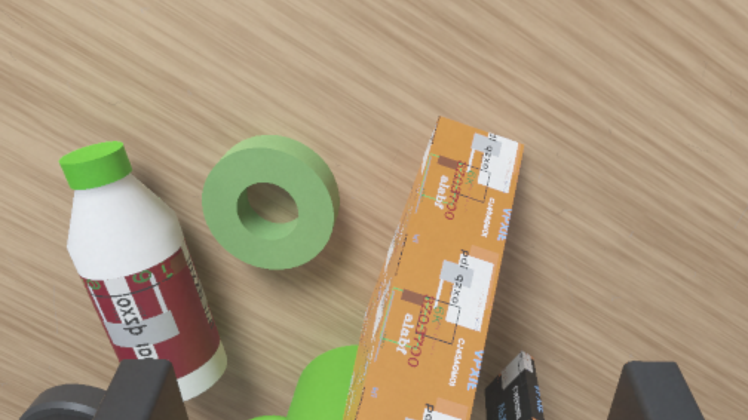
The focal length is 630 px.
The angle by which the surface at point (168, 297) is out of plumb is 39 degrees.
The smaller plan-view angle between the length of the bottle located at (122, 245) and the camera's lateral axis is 80 degrees.
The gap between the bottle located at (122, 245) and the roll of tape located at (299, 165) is 0.015 m.
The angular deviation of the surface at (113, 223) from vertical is 52 degrees.
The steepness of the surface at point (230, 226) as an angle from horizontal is 0 degrees.
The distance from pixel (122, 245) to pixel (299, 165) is 0.092 m.
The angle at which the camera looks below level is 64 degrees.
